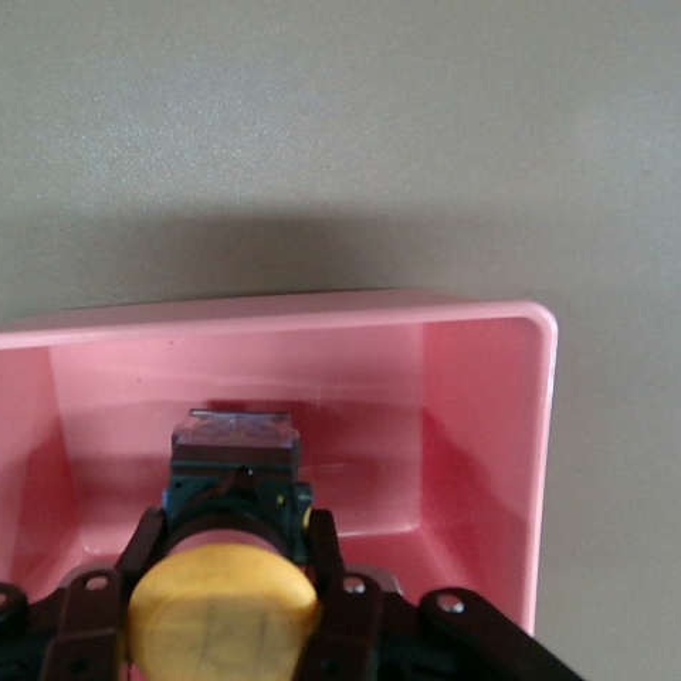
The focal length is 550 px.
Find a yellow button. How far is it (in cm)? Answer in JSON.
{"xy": [223, 610], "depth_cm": 10.1}
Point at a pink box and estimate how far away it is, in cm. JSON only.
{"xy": [34, 424], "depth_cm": 17.1}
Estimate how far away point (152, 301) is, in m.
0.185
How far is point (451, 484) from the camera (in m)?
0.182
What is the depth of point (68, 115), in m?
0.170
